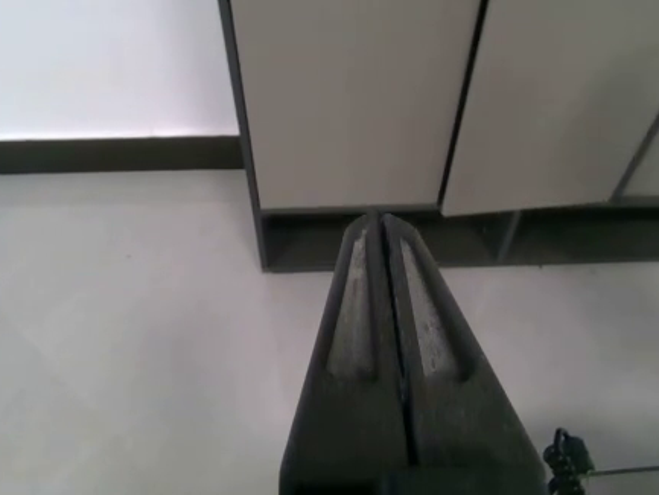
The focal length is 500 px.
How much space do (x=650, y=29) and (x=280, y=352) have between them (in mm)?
449

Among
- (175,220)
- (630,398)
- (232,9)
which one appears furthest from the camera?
(175,220)

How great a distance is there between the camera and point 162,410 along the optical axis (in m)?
0.492

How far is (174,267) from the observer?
2.029 ft

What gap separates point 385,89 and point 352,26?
6.3 cm

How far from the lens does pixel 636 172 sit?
19.83 inches

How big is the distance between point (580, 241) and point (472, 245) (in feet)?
0.482

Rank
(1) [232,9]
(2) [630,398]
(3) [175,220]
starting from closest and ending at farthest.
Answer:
1. (1) [232,9]
2. (2) [630,398]
3. (3) [175,220]

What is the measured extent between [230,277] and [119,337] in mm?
139

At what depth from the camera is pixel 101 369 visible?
522 millimetres

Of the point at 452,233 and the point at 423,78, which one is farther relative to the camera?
the point at 452,233

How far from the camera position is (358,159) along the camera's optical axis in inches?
19.04

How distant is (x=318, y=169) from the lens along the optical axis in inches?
19.27

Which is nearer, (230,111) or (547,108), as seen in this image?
(547,108)

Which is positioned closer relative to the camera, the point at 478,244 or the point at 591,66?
the point at 591,66

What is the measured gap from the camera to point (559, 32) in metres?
0.397

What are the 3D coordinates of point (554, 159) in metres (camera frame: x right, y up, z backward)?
(0.225, 0.088, -0.493)

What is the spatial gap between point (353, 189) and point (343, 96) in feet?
0.352

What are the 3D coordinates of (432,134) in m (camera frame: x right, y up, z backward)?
(0.097, 0.106, -0.469)

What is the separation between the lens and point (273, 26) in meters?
0.383

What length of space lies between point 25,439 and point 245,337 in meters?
0.225

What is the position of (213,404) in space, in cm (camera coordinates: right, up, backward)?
(-11.4, -15.5, -49.7)

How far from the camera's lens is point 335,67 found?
0.412 metres
